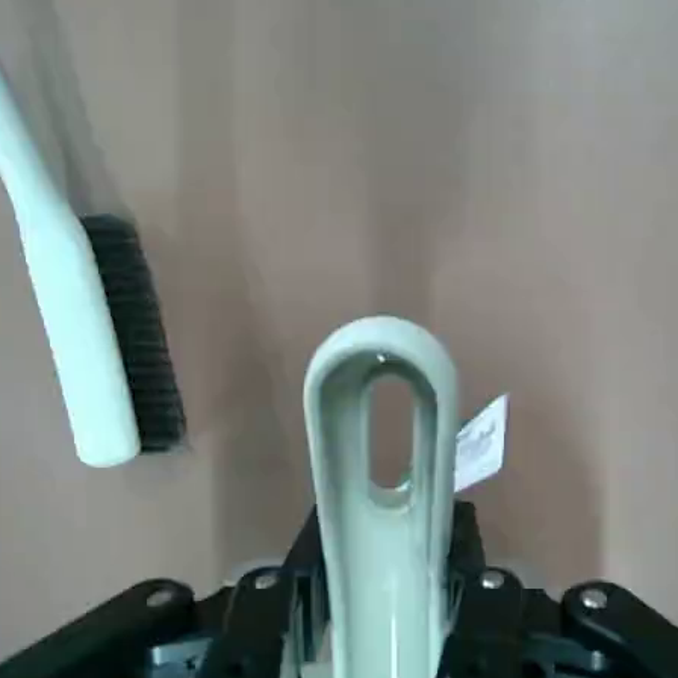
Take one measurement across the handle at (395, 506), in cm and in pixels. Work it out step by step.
Actual span ≈ 3.1 cm
Opposite edges: (317, 506), (451, 506)
Span in the image = 451 − 317 = 134 px
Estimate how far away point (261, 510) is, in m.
0.381
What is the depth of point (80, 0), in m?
0.345
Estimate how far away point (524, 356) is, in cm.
34.0
